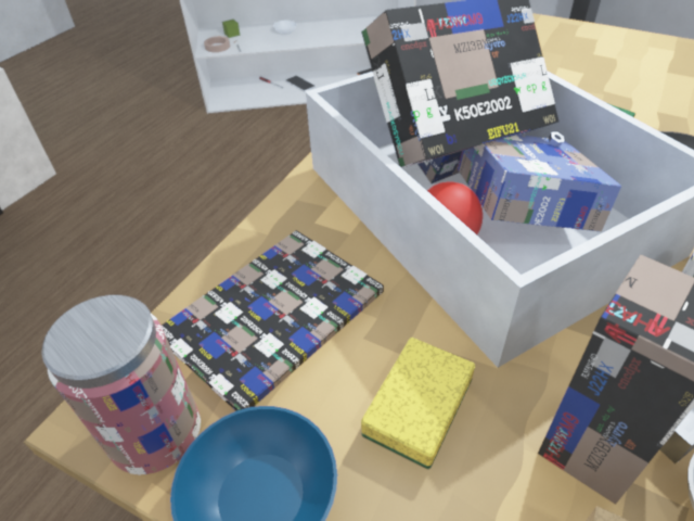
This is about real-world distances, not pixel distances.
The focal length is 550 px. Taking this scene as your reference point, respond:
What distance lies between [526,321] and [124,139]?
6.922 ft

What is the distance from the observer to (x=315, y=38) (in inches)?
90.32

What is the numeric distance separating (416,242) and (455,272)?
2.66 inches

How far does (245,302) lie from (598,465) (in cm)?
37.4

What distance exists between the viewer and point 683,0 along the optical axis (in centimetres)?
232.3

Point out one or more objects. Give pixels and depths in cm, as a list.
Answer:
- box (641, 375): 34.7 cm
- sponge (418, 402): 48.9 cm
- book (269, 318): 58.4 cm

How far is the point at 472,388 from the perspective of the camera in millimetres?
528

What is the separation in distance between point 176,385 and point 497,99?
0.465m

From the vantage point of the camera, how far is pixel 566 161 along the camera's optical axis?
627 mm

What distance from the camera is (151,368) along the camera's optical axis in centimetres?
40.3

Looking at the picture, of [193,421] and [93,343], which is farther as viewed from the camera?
[193,421]

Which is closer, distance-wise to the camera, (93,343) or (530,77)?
(93,343)

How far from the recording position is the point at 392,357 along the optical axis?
0.557 m

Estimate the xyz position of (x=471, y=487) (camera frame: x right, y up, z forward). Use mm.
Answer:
(105, -193, 460)

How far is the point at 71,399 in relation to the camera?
0.395 metres

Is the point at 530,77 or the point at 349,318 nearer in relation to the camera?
the point at 349,318

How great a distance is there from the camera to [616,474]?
422 mm

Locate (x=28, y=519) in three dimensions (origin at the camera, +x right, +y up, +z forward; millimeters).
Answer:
(-680, -554, 1192)
